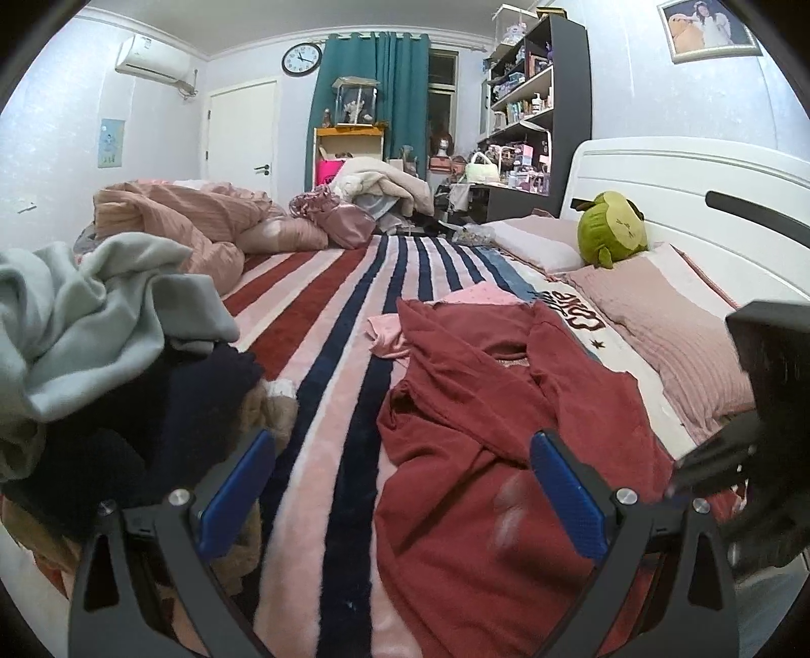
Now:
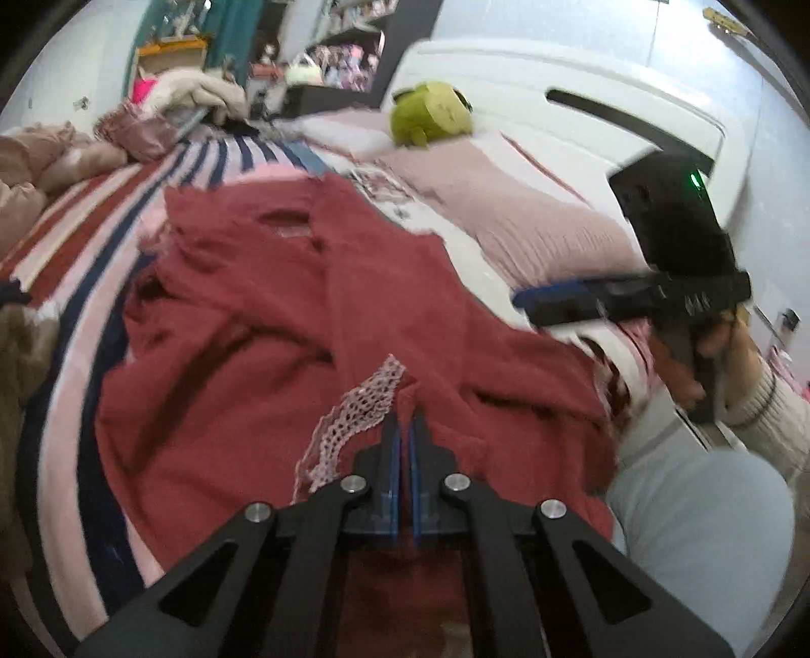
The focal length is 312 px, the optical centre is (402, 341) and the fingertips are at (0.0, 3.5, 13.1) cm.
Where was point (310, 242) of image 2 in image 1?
[530, 375]
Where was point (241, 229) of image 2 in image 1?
[482, 364]
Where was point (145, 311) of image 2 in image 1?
[396, 420]
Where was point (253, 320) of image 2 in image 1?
[500, 450]
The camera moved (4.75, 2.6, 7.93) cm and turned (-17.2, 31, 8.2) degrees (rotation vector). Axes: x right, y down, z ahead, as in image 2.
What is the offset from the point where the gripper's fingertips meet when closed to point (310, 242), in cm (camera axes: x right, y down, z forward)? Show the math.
Same point in image 1: (530, 375)
Lens distortion: too large to triangulate
Depth by eye: about 31.0 cm
Right of the camera: about -9.9 cm
Down from the camera: about -10.6 cm
Offset = (right, down, depth) - fingertips = (-9.9, -10.6, 31.0) - (0.0, 3.5, 13.1) = (-9.9, -14.1, 17.9) cm
Between the fingers? no
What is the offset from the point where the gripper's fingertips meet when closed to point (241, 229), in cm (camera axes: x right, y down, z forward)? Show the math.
Same point in image 1: (482, 364)
Lens distortion: too large to triangulate
Depth by eye: about 24.6 cm
Right of the camera: about -14.9 cm
Down from the camera: about -10.4 cm
Offset = (right, down, depth) - fingertips = (-14.9, -10.4, 24.6) - (0.0, 3.5, 13.1) = (-14.9, -13.9, 11.5) cm
Between the fingers? no
